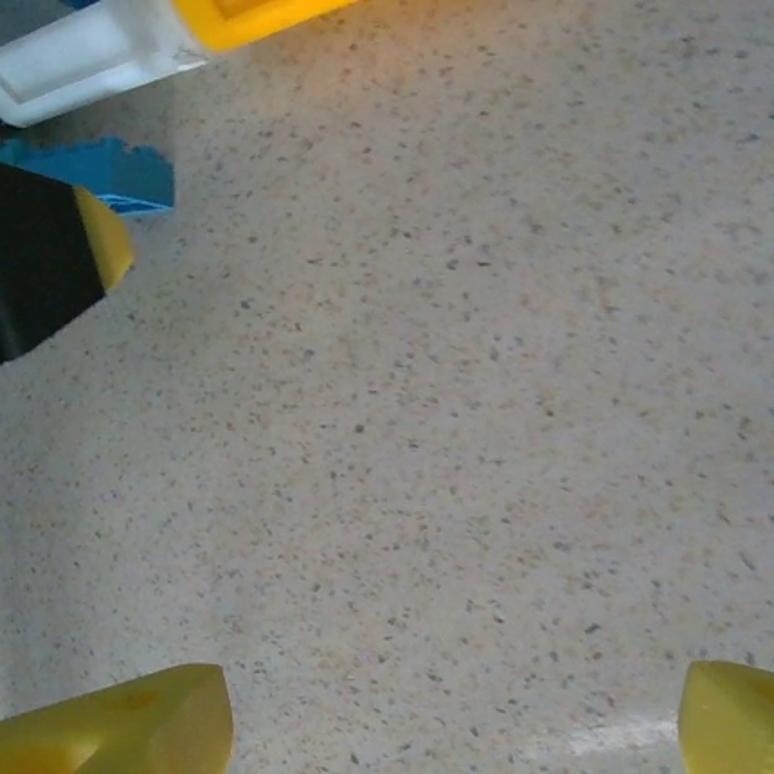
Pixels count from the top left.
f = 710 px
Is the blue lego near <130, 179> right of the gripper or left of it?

Left

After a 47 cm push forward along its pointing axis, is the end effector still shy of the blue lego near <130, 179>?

Nope

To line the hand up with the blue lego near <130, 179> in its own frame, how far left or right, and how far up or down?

13.0 cm left, 4.1 cm up

